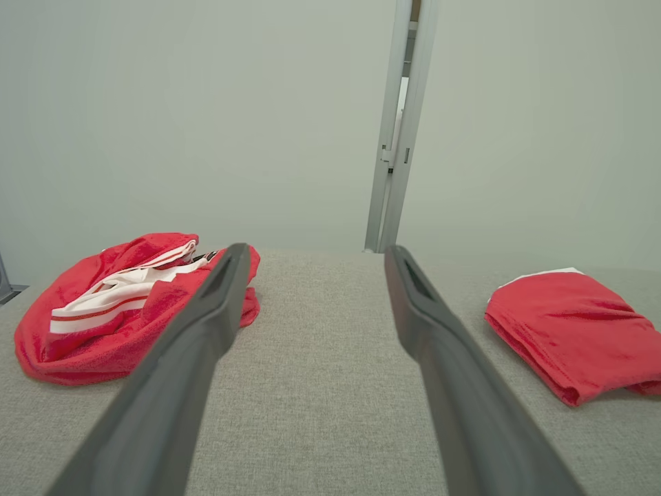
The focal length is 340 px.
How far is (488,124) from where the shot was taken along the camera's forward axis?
2.491 feet

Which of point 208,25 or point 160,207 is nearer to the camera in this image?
point 208,25

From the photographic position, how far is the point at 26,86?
0.664 m

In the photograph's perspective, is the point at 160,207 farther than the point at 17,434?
Yes

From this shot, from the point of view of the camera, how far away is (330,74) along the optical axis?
2.310 ft

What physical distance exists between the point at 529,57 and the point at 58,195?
1.121 m

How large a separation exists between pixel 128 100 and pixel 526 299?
0.820 metres

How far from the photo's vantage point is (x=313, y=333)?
0.342 meters

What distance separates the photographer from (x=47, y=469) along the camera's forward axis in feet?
0.669

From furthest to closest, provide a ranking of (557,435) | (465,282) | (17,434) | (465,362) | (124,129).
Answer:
(124,129)
(465,282)
(557,435)
(17,434)
(465,362)

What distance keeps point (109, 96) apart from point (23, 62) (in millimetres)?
196

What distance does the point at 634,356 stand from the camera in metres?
0.312

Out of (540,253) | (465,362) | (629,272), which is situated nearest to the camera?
(465,362)

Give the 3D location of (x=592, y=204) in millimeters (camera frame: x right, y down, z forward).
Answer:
(646, -107, 854)

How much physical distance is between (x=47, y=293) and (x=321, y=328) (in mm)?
289

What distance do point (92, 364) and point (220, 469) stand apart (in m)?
0.127

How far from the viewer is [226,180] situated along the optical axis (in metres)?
0.781

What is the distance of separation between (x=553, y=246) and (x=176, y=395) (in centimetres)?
102.8

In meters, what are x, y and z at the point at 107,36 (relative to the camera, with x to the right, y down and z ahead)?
(-0.464, -0.442, 0.642)

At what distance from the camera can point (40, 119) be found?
0.694m

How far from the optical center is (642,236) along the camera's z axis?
89.8cm

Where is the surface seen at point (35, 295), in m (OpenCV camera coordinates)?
(-0.367, 0.060, 0.389)

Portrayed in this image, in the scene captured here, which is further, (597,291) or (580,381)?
(597,291)
